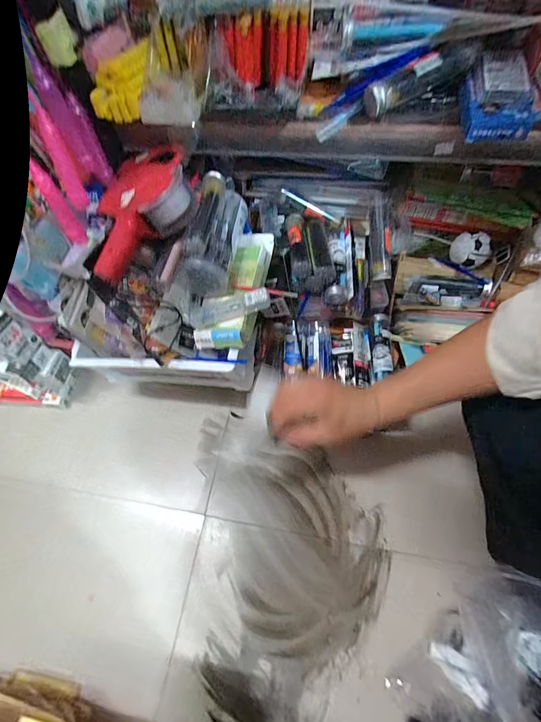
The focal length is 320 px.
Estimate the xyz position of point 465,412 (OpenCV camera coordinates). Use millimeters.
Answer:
(252, 66, 419)

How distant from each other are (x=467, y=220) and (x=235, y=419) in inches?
20.53

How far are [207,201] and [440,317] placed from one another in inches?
15.68

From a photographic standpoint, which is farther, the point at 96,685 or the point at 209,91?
the point at 96,685

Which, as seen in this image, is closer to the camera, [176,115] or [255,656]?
[176,115]

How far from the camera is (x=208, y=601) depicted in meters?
0.501

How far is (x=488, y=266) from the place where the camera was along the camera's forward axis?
0.521m

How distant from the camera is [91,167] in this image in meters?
0.437

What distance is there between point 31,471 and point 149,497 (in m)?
0.247

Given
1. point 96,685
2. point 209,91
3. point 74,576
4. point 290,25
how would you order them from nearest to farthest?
point 290,25, point 209,91, point 96,685, point 74,576

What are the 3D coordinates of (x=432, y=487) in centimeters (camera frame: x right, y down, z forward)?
(27.2, 21.4, 54.7)

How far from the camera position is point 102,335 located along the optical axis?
466 mm

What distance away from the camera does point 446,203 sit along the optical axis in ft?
1.638

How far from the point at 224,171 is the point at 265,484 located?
55.3 centimetres

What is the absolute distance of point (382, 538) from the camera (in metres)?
0.526

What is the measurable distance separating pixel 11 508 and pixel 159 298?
488mm

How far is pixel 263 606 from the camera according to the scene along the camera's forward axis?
0.493m

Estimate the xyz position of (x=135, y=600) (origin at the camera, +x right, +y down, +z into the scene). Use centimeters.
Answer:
(-22.0, 39.0, 53.0)

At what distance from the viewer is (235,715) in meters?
0.439

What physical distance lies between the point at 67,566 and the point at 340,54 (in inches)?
33.75

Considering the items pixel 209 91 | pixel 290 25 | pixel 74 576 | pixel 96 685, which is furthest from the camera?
pixel 74 576

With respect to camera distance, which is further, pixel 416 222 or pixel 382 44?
pixel 416 222

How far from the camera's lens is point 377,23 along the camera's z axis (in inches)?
14.94
